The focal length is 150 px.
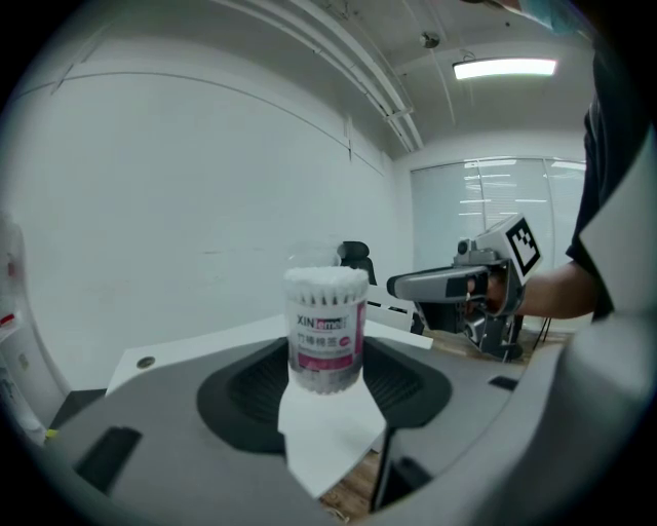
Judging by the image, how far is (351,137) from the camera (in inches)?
57.25

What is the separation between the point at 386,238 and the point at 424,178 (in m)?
1.289

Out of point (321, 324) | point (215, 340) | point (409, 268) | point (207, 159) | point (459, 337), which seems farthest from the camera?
point (409, 268)

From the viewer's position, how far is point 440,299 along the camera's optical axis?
0.122m

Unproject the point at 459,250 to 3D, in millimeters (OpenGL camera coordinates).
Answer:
(179, 17, -173)

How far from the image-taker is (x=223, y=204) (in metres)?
0.684

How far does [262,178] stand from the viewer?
82.4cm

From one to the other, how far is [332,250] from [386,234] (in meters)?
1.177

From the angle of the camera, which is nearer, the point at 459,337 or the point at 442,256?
the point at 459,337

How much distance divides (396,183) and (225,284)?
9.337ft

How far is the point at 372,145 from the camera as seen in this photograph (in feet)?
6.074

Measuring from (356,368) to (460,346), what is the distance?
6.981 feet

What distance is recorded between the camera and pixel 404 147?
2.070m

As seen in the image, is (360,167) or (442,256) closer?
(360,167)

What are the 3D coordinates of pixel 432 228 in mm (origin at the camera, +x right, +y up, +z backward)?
(1642, 538, -2128)

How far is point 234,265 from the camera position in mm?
753

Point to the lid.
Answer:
(318, 257)

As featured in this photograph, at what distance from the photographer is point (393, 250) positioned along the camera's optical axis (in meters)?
2.316

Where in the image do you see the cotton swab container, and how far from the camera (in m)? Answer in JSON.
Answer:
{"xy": [326, 339], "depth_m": 0.079}
